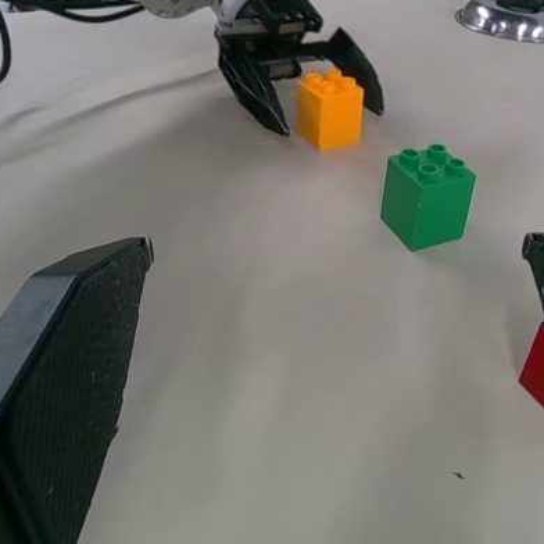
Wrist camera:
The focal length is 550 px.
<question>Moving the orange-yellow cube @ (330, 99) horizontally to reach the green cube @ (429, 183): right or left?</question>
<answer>right</answer>
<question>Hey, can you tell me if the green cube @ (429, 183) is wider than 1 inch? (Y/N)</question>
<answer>Y</answer>
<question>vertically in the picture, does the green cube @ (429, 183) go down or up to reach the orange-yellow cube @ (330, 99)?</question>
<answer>up</answer>
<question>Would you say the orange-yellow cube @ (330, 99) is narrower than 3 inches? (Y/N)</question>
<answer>Y</answer>
